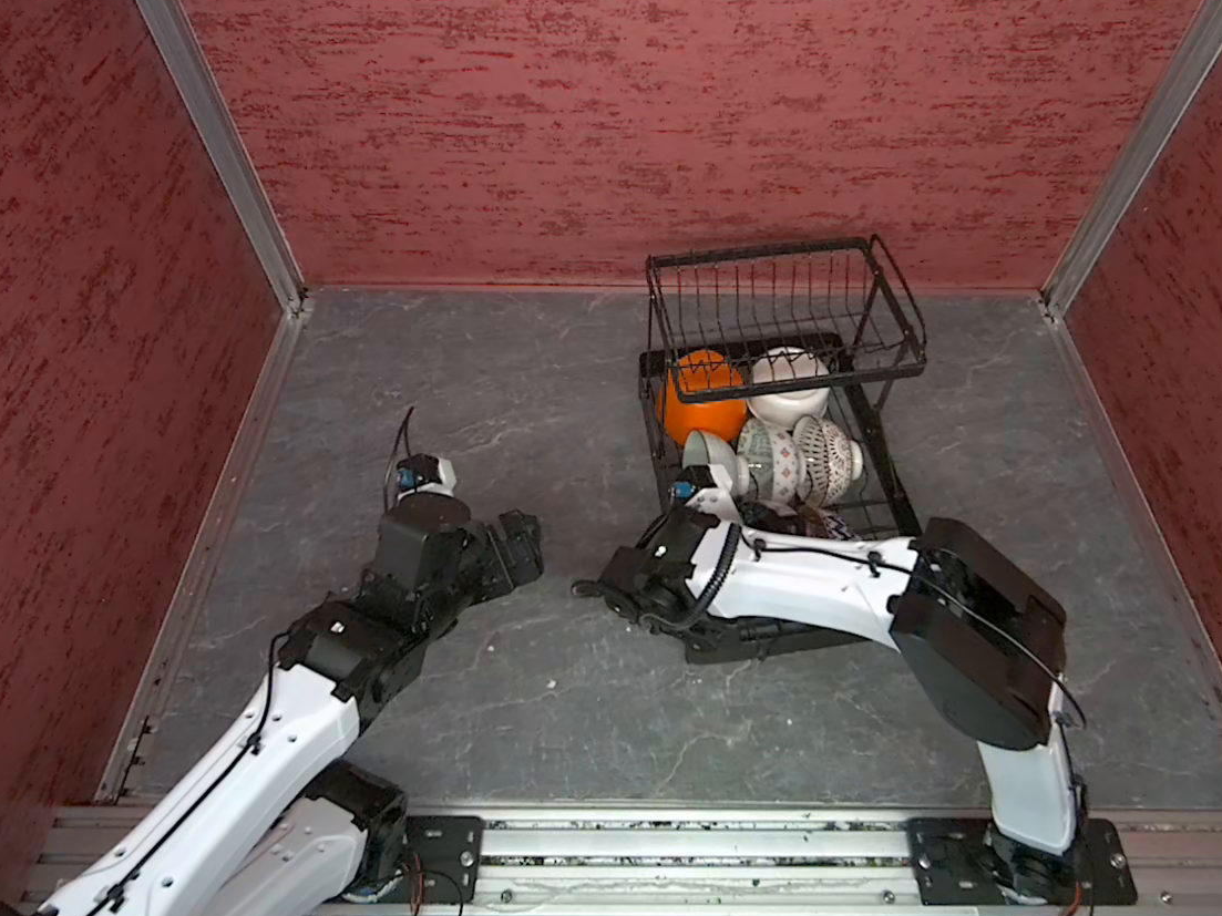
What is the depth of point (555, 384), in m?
1.122
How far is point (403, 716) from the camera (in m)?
0.837
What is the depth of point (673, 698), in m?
0.855
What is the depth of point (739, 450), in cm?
101.1
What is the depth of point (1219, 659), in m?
0.933
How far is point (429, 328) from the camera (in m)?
1.195
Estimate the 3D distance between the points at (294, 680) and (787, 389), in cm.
50.5
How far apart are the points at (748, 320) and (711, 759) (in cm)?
47.2
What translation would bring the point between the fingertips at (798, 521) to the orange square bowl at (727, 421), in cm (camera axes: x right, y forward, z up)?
-5.9, 15.0, 9.6
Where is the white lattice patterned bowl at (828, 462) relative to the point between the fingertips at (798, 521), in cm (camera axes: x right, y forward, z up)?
4.7, 6.5, 5.5
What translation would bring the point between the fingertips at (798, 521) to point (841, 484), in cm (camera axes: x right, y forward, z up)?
6.4, 7.1, 2.9
